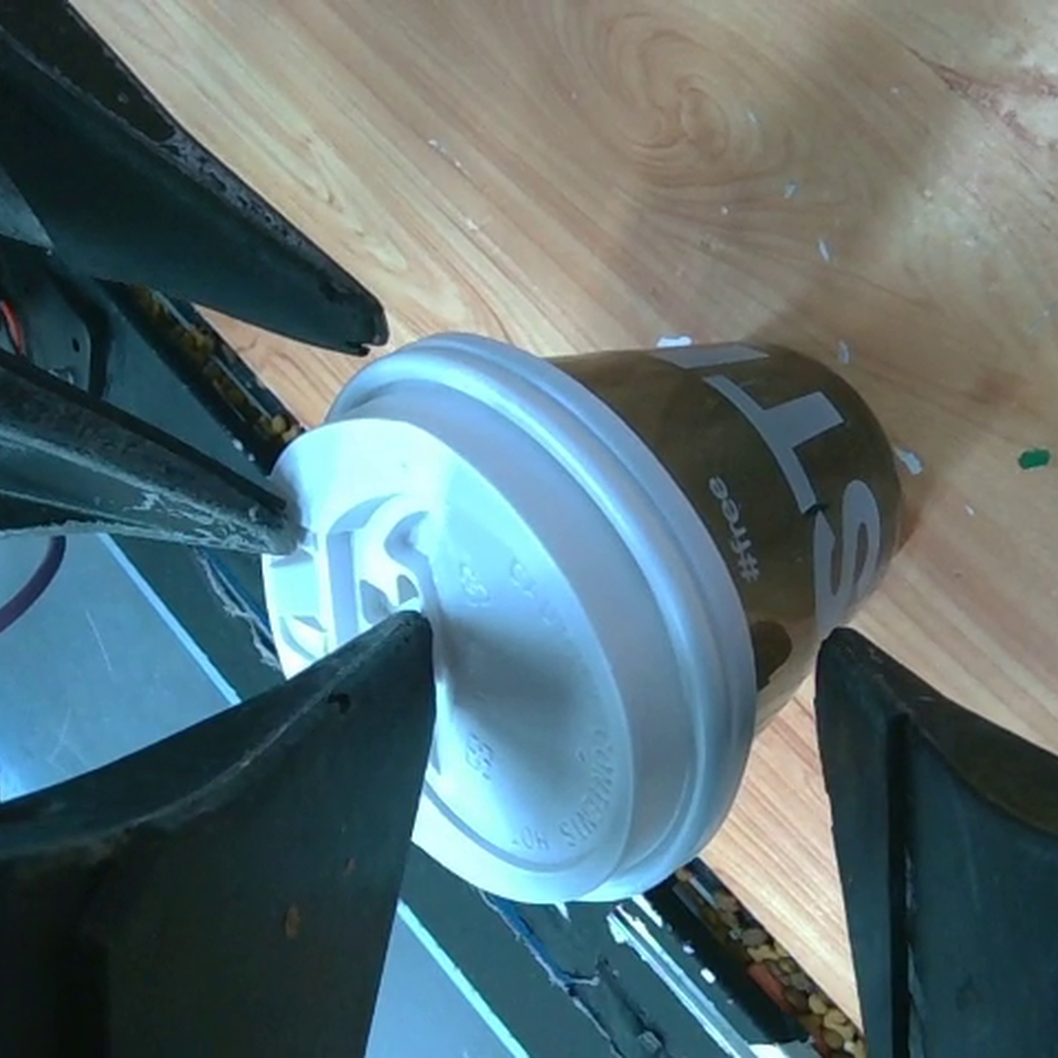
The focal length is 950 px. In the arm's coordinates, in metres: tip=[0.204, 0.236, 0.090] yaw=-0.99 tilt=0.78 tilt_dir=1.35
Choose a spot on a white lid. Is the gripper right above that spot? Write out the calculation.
White lid: at (554, 642)
Where the gripper would land: (624, 638)
Error right in the image: about 0.010 m (measured parallel to the ground, though from here the point appears left of the landing spot)
Error up in the image: about 0.014 m
Image right, in the arm's axes = (cos(yaw), sin(yaw)) = (cos(-0.99), sin(-0.99)) = (0.549, -0.836)
Image up, in the arm's axes = (-sin(yaw), cos(yaw)) = (0.836, 0.549)
Move = error right * image right + error up * image up = 0.010 * (0.549, -0.836) + 0.014 * (0.836, 0.549) = (0.017, -0.001) m
New position = tip + move = (0.204, 0.236) + (0.017, -0.001) = (0.221, 0.235) m
Length of the move = sqrt(0.017^2 + (-0.001)^2) = 0.017 m
Lined up (within 0.02 m)? 0.017 < 0.02, so yes
